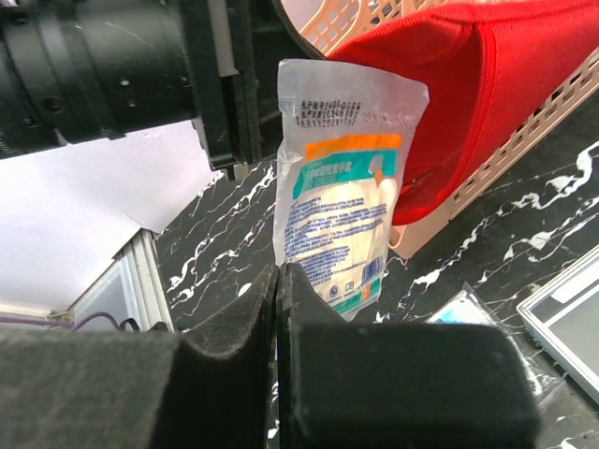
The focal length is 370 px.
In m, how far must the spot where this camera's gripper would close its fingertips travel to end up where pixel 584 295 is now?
0.206

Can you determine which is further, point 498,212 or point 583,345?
point 498,212

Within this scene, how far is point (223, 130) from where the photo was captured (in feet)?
0.509

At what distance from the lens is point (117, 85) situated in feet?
0.451

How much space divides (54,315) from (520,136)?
2.840ft

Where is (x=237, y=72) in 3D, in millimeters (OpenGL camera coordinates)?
(-25, 62, -147)

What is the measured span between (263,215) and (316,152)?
423 millimetres

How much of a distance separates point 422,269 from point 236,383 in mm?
376

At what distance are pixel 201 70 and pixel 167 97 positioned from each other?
0.021 m

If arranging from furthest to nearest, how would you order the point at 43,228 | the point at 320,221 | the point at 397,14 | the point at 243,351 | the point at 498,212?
the point at 43,228 → the point at 397,14 → the point at 498,212 → the point at 320,221 → the point at 243,351

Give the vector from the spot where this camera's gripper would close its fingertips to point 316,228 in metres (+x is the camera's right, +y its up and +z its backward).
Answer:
(0.015, 0.016, -0.004)

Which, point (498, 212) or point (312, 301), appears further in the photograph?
point (498, 212)

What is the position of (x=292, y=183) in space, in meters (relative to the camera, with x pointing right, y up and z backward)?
(-0.003, 0.017, -0.142)

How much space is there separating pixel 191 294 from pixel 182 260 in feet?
0.238

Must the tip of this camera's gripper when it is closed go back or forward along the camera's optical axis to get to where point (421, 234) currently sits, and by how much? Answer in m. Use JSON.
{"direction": "forward", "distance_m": 0.240}

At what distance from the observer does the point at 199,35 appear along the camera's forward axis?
128 mm

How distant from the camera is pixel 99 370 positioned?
0.102 feet

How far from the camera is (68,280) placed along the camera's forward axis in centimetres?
73.0

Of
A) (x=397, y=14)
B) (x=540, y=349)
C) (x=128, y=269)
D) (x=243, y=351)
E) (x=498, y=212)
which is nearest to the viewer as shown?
(x=243, y=351)

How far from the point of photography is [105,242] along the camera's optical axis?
27.78 inches

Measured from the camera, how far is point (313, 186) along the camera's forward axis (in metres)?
0.147

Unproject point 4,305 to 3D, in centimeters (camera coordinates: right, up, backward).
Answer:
(-55.8, -14.6, -68.6)

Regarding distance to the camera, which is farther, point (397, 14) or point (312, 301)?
point (397, 14)

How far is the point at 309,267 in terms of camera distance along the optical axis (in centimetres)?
15.2

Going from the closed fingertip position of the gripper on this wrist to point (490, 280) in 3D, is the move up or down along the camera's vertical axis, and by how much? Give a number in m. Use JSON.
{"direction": "down", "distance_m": 0.035}

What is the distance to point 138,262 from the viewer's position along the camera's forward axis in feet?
2.306

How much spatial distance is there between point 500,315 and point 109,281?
0.690 metres
